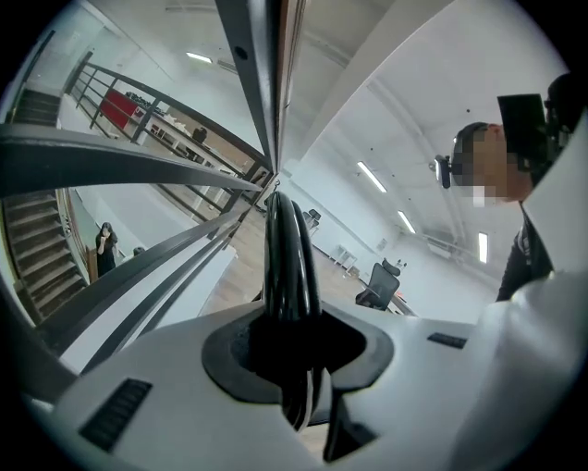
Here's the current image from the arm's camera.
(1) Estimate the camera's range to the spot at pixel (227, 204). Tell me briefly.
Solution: Looks like 1.15 m.
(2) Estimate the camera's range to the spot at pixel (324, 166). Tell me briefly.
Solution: Looks like 4.57 m.
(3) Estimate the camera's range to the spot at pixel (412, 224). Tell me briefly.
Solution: Looks like 4.72 m.
